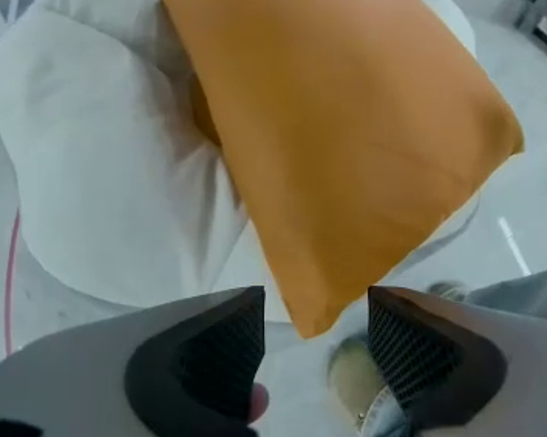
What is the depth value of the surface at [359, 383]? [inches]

12.9 inches

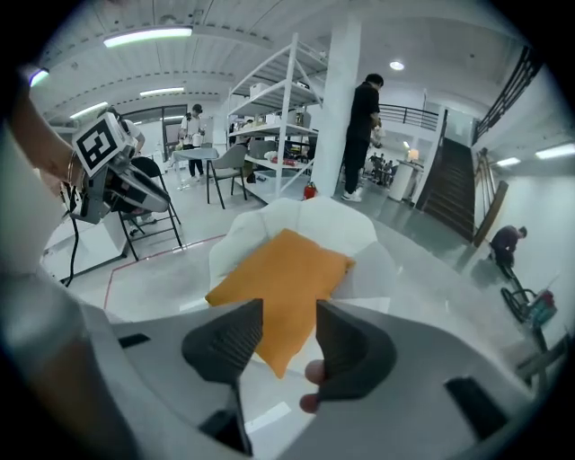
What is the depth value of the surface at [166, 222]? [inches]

50.8 inches

